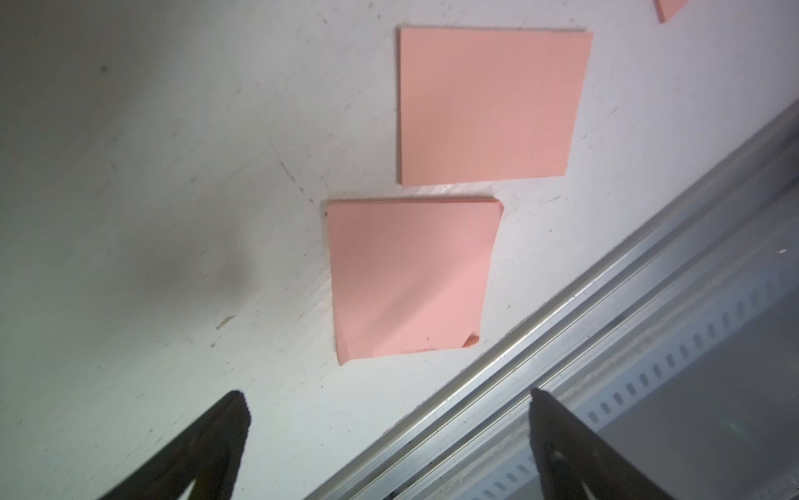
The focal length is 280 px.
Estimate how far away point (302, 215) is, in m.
0.117
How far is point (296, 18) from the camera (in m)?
0.092
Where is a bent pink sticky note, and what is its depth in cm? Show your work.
Location: (409, 248)
Edge pixels: (332, 283), (487, 273)
Size in pixels = sqrt((487 - 332)^2 + (283 - 273)^2) = 155 px
Physical size: about 7.8 cm
Depth = focal length * physical size / size in pixels = 280 * 7.8 / 155 = 14.1 cm
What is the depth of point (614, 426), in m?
0.222
